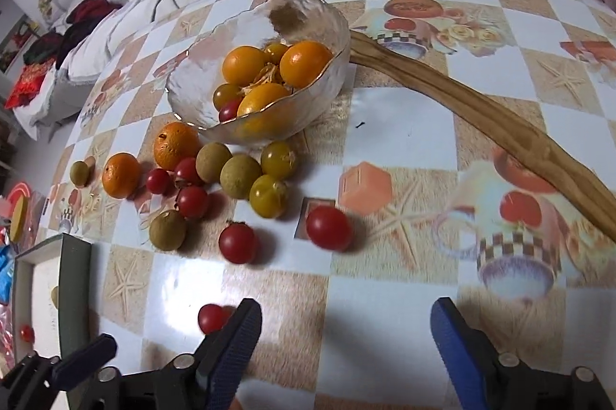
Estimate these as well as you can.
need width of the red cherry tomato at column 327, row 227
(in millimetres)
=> Roughly 24mm
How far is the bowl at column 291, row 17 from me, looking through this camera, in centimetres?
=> Roughly 18.1cm
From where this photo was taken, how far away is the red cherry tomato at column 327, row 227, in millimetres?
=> Roughly 138mm
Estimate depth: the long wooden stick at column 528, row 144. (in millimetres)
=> Roughly 140mm
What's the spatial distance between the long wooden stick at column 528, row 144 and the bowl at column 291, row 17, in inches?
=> Roughly 7.7in
